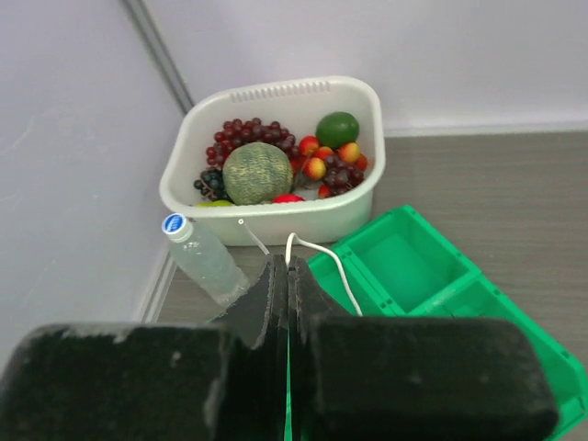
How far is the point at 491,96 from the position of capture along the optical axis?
2.133 ft

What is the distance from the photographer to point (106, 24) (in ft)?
1.816

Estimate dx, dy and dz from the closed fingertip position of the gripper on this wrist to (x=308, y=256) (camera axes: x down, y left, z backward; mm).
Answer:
(39, -25, -452)

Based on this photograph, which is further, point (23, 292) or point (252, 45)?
point (252, 45)

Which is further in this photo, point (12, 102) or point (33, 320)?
point (33, 320)

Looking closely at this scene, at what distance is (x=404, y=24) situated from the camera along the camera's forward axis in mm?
572

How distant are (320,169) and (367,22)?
24.8cm

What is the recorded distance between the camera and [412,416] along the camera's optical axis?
0.030m

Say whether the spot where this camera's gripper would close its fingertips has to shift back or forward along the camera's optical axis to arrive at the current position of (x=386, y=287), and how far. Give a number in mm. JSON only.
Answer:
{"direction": "forward", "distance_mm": 393}

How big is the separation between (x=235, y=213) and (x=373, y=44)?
14.87 inches

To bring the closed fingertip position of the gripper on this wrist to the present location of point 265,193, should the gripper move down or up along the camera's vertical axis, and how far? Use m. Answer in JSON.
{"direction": "up", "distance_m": 0.065}

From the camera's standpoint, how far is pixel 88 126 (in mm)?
532

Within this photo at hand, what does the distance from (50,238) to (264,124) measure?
0.405 meters

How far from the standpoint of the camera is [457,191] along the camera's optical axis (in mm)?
618

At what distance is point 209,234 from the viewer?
1.540ft

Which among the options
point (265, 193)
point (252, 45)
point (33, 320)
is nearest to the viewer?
point (33, 320)

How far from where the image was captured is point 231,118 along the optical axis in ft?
2.251

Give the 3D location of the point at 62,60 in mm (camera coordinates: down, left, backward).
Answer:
(-220, 316, -484)

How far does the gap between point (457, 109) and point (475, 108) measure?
0.033 m

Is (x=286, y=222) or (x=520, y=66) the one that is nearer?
(x=286, y=222)

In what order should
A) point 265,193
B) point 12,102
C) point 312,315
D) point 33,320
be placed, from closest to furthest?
point 312,315
point 12,102
point 33,320
point 265,193

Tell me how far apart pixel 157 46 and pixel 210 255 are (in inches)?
16.82

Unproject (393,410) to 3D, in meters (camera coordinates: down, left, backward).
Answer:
(0.016, -0.008, -0.030)

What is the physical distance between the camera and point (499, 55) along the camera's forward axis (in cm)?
58.8

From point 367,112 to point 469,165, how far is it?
21.2 cm

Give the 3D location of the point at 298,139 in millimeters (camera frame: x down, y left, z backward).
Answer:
(-164, -6, -711)

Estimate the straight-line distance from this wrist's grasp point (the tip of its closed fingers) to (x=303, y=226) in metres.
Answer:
0.386
